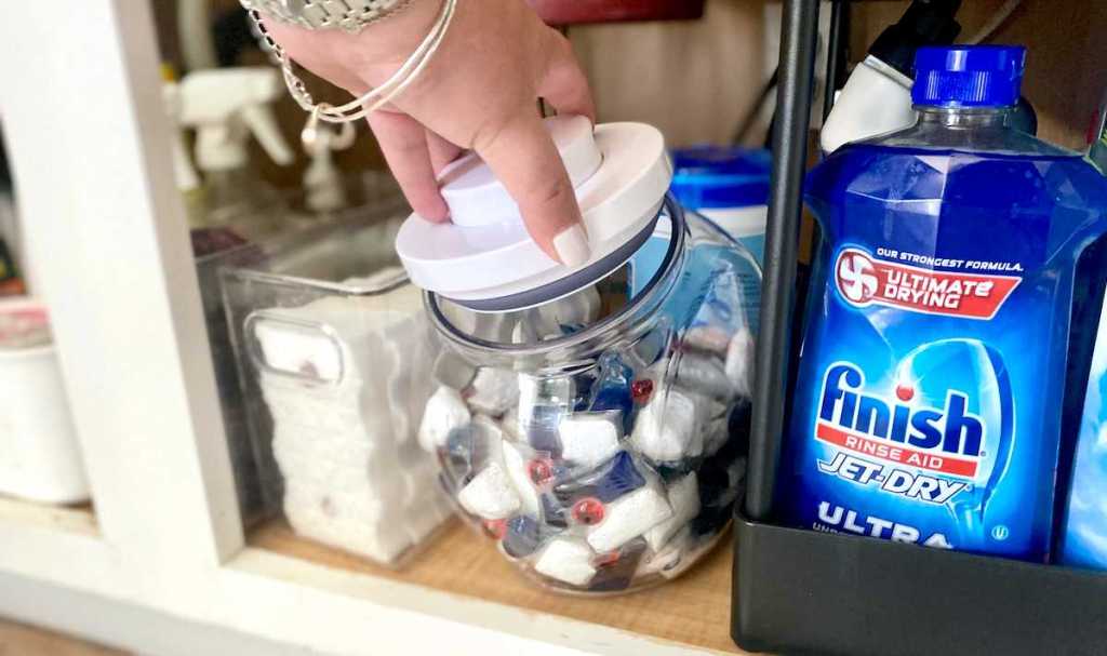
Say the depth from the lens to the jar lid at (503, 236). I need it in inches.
20.4 inches
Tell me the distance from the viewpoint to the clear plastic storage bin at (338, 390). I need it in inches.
25.0 inches
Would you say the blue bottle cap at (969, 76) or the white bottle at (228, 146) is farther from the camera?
the white bottle
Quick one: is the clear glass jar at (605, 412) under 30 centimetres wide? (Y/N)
Y
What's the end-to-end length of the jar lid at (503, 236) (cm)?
11.8 centimetres
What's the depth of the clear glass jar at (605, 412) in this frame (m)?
0.562 metres
